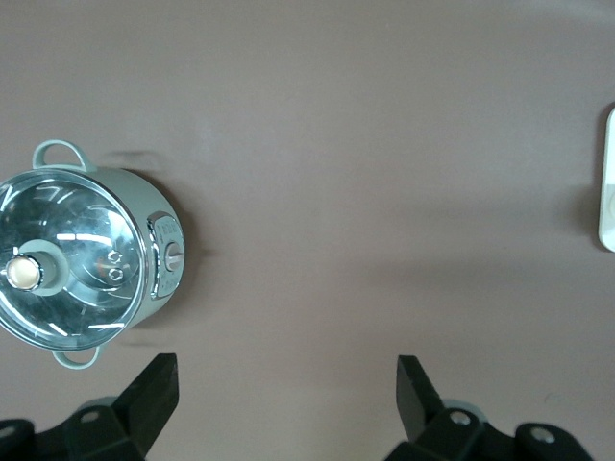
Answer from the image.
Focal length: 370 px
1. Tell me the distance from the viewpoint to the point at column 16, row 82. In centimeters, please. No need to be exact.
about 58 centimeters
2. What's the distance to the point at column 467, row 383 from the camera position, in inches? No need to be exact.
about 24 inches
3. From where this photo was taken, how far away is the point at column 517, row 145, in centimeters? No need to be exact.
about 54 centimeters
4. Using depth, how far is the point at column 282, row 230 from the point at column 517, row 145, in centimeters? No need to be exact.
about 37 centimeters
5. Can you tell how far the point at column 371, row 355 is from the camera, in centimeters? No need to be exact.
about 61 centimeters
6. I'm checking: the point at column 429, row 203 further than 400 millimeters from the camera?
yes
